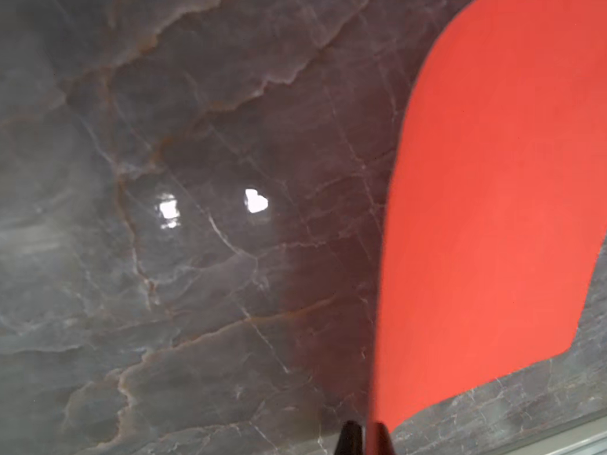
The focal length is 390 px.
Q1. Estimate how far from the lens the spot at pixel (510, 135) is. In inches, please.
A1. 4.5 in from the camera.

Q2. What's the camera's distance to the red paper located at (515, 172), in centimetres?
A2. Maybe 12.4 cm.

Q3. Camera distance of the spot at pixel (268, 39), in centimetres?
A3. Around 9.2 cm.

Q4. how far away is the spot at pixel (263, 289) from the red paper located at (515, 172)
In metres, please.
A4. Best guess: 0.094 m.

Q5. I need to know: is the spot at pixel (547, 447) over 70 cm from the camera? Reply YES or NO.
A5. NO.

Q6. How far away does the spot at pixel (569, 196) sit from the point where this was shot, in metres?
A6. Depth: 0.136 m.

